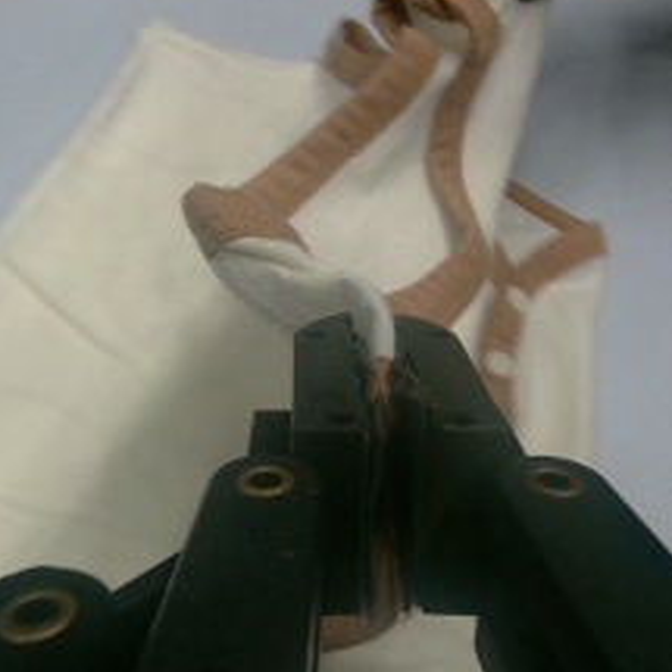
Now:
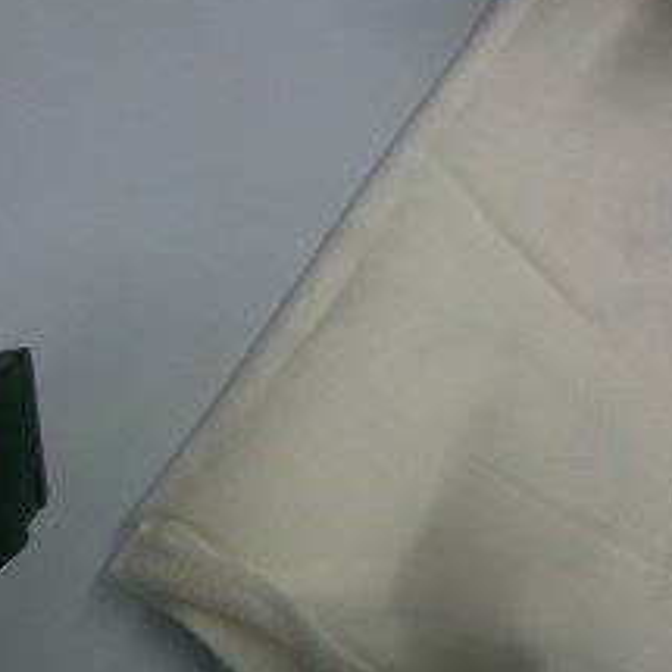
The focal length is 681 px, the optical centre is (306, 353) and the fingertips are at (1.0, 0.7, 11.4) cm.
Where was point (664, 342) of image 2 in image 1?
[172, 359]
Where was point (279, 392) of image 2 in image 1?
out of view
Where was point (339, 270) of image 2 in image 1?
out of view
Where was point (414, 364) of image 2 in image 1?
out of view
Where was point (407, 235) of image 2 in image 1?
out of view
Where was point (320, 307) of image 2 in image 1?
out of view
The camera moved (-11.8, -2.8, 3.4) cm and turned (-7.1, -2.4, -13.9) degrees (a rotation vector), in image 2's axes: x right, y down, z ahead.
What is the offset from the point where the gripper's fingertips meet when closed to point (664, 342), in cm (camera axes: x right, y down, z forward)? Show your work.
In image 1: (172, 359)
Lens distortion: small
With the camera's turn undone = (172, 359) rotated by (7.1, 2.4, 13.9) degrees = (213, 246)
Parallax in x = 213 − 664 = -451 px
Pixels from centre = 213 − 306 = -93 px
Depth = (focal length × move right − pixels from centre × move ahead) ÷ parallax = (681 × (-11.8) − (-93) × 3.4) ÷ (-451) = (-8035.8 − (-316.2)) ÷ (-451) = -7719.6 ÷ (-451) = 17.1 cm
Right of the camera = (x − centre x) × depth ÷ focal length = (664 − 306) × 17.1 ÷ 681 = 9.0 cm
Down from the camera = (y − centre y) × depth ÷ focal length = (342 − 353) × 17.1 ÷ 681 = -0.3 cm
From the fingertips = (right, down, depth) − fingertips = (9.0, -0.3, 17.1) − (1.0, 0.7, 11.4) = (8.0, -1.0, 5.7) cm
Would the fingertips close on that exact spot? no
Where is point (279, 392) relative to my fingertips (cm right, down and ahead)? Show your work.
In image 1: out of view, so can't triangulate
Depth by eye ≈ 15.1 cm
Right of the camera = (x − centre x) × depth ÷ focal length = (279 − 306) × 15.1 ÷ 681 = -0.6 cm
Down from the camera = (y − centre y) × depth ÷ focal length = (392 − 353) × 15.1 ÷ 681 = 0.9 cm
From the fingertips = (right, down, depth) − fingertips = (-0.6, 0.9, 15.1) − (1.0, 0.7, 11.4) = (-1.6, 0.2, 3.7) cm
Would the fingertips close on that exact spot? no
